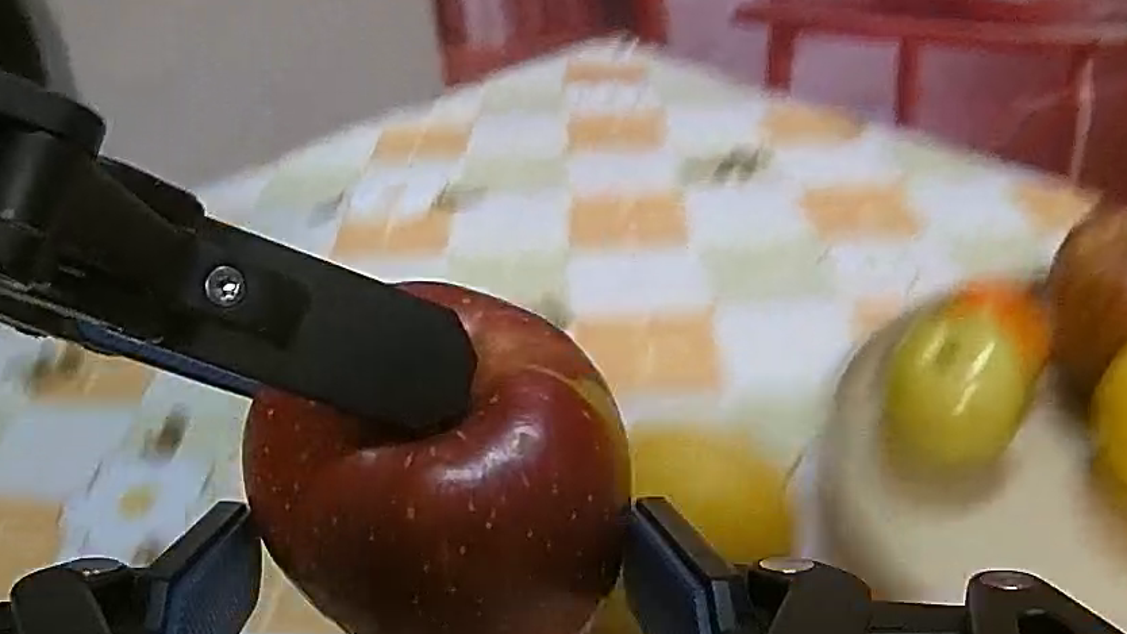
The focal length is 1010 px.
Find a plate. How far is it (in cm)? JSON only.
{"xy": [1039, 515], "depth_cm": 25.9}
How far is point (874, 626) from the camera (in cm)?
8.6
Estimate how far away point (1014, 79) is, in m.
0.847
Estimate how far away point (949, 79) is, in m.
0.862
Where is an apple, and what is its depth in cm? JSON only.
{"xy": [469, 552], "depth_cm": 12.2}
